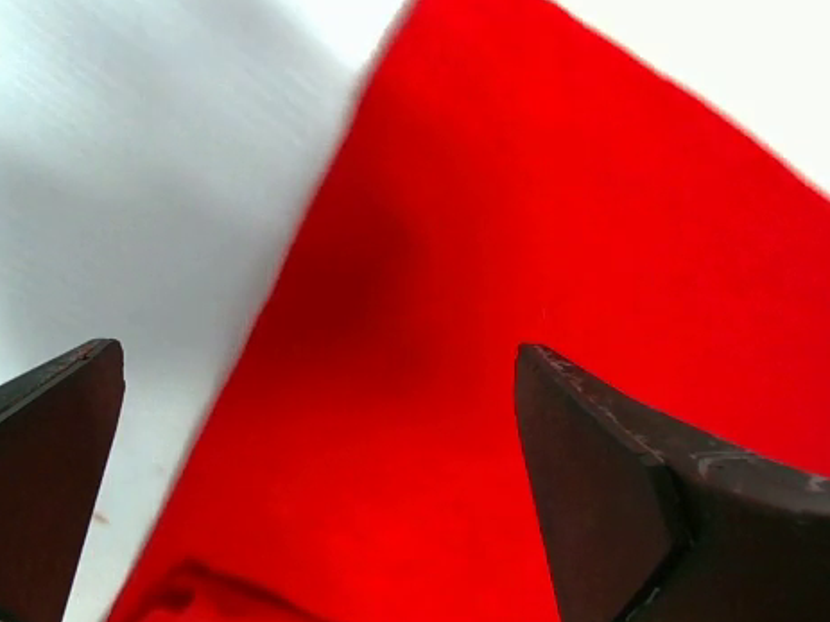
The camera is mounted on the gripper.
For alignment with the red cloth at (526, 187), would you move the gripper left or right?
Right for the red cloth.
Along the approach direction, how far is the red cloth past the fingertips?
Around 6.4 cm forward.
